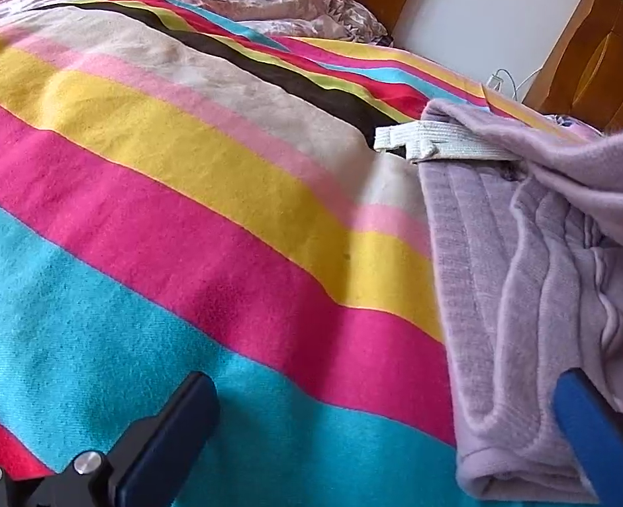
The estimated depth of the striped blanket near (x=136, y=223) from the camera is 140mm.
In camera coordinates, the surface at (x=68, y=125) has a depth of 161mm.
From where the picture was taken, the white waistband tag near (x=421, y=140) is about 191mm away.
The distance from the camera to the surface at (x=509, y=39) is 1313mm.
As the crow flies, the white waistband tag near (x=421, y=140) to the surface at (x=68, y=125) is 172mm.
